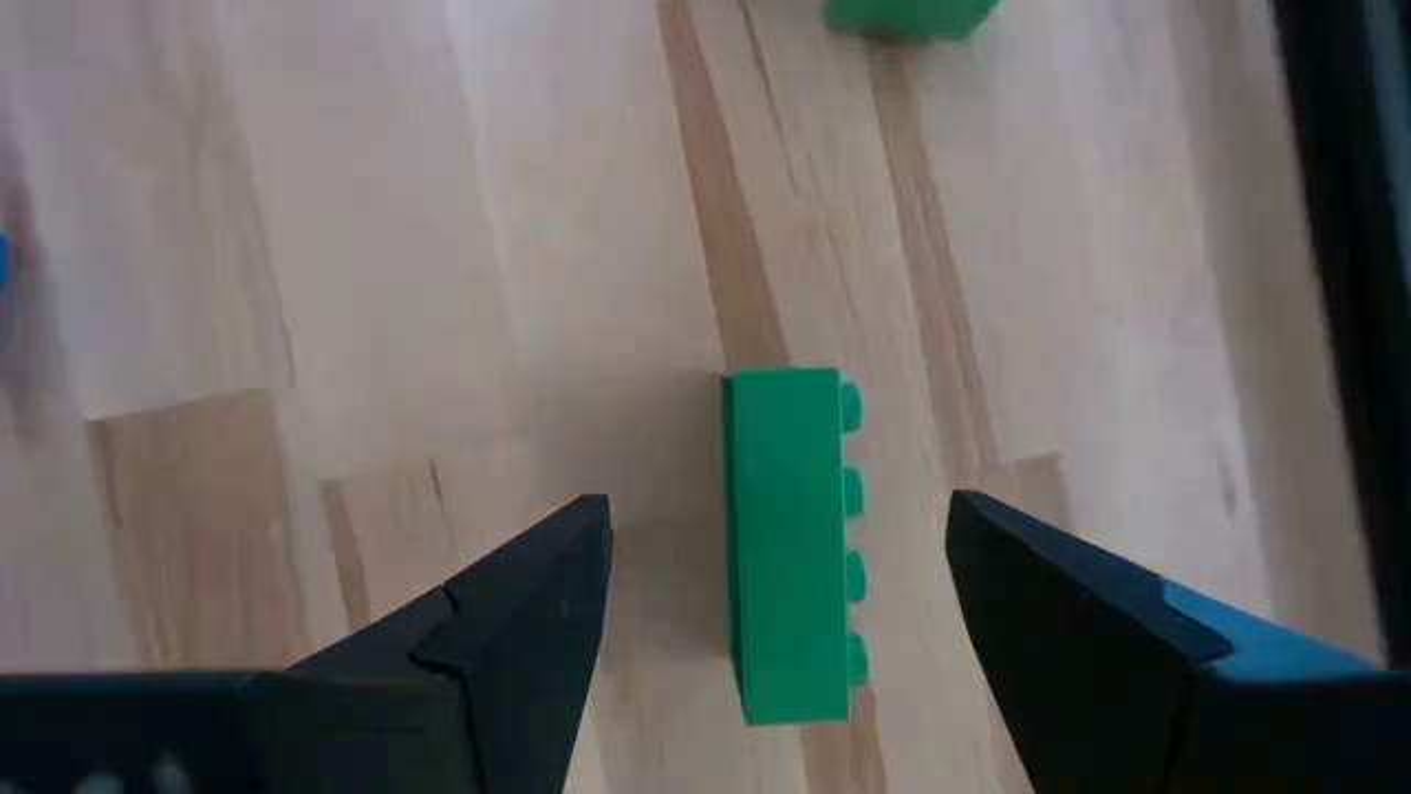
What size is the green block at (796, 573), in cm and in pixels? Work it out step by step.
Real size ≈ 6.3 cm
Edge pixels: (791, 368), (800, 721)
Size in the image = √((800 − 791)² + (721 − 368)²) = 353 px
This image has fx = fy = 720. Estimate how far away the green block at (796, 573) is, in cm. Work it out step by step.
Distance = focal length × real size ÷ size in the image = 720 × 6.3 ÷ 353 = 12.8 cm
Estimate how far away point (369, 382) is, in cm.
15.3
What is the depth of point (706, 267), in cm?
15.9
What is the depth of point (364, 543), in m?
0.153
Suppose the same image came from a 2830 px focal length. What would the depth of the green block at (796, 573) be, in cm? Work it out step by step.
Distance = focal length × real size ÷ size in the image = 2830 × 6.3 ÷ 353 = 50.5 cm
